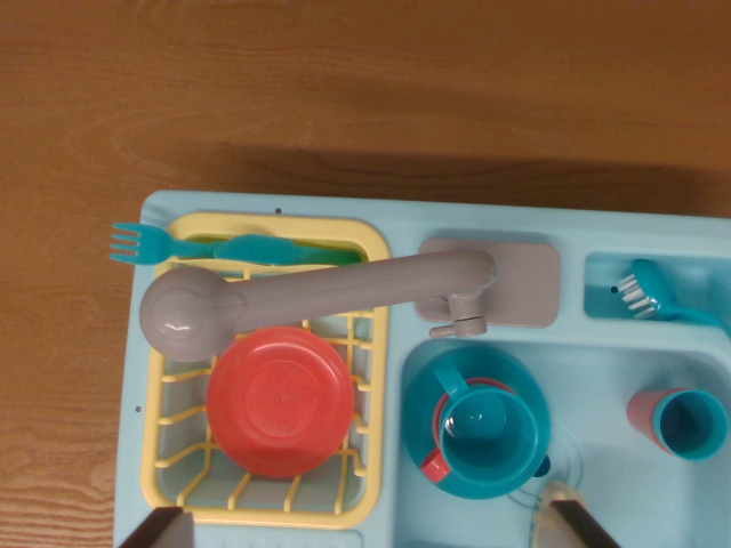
### How far is the surface at [131, 62] away from the surface at [667, 343]? Answer in mm. Tell me briefly.
approx 431 mm

### What's the distance from my viewpoint to the surface at [667, 343]? Answer in mm. Answer in a sentence.
The surface at [667, 343] sits about 415 mm away.

### In the actual world, the surface at [260, 231] is how far from the surface at [387, 232]? Answer in mm. Tell me briefly.
Roughly 77 mm.

### From the surface at [652, 196], how far is the surface at [463, 428]? Answer in mm. Answer in a sentence.
My estimate is 229 mm.

